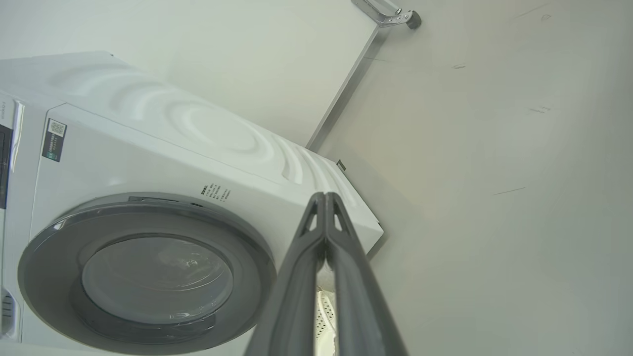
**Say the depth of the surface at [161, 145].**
Looks like 41.4 cm.

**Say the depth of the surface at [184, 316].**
Looks like 61.5 cm.

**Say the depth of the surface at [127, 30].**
Looks like 78.8 cm.

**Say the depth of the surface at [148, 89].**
Looks like 59.7 cm.

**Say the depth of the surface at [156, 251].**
Looks like 52.1 cm.

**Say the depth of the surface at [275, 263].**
Looks like 56.4 cm.

